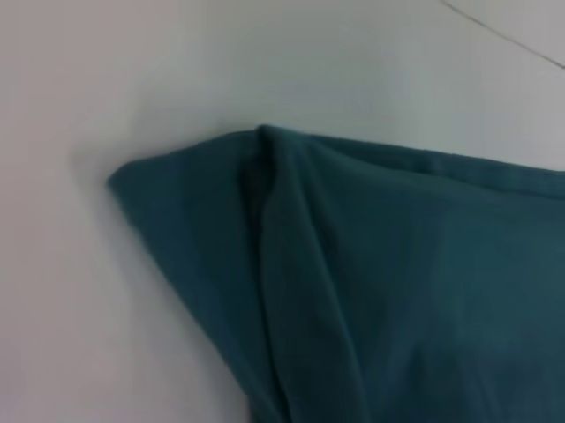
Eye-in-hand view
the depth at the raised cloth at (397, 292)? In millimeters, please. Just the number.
261
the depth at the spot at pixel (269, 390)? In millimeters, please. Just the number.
217
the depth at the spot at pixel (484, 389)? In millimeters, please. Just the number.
276
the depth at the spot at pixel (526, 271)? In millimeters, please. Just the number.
322
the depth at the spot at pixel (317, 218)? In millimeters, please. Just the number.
246
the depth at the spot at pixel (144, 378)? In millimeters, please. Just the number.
195
